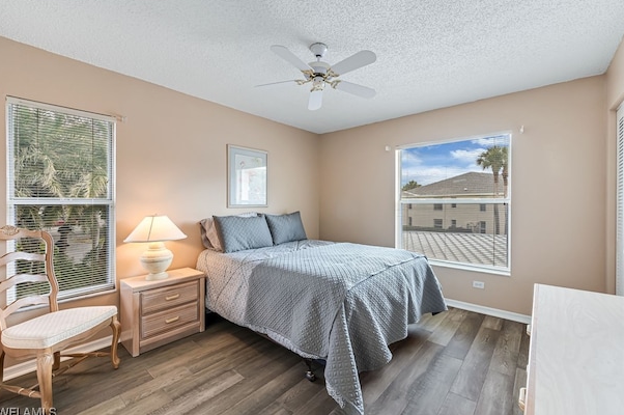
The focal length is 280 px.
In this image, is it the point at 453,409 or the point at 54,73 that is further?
the point at 54,73

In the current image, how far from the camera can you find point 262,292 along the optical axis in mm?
2457

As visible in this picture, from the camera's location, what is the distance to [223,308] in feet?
9.21

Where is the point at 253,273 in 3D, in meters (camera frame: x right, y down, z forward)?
(-0.53, 0.60, 2.58)

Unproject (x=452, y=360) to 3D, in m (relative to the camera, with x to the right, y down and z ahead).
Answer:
(1.17, 1.27, 2.33)

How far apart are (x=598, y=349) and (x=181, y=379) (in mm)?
2408

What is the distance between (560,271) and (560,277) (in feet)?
0.21

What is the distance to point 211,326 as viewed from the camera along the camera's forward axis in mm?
3047

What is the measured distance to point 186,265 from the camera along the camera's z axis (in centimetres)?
324

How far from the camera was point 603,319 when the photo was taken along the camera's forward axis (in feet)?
3.66

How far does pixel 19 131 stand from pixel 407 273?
3398 mm

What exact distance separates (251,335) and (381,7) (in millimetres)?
2953

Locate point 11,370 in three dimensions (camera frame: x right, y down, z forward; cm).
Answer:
(-225, 122, 216)

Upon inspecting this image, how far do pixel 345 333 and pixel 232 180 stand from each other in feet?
8.29

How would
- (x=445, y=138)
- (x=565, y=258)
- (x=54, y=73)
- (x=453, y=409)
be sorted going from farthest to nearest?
1. (x=445, y=138)
2. (x=565, y=258)
3. (x=54, y=73)
4. (x=453, y=409)

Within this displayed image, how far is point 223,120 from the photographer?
357cm

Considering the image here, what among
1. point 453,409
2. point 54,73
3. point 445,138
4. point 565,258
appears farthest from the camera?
point 445,138

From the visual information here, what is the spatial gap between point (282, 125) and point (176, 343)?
314 cm

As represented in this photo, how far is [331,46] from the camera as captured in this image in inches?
84.7

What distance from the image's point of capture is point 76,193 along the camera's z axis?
2.50 m

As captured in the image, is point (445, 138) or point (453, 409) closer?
point (453, 409)

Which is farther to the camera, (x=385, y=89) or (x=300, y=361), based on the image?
(x=385, y=89)

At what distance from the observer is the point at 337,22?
1880mm
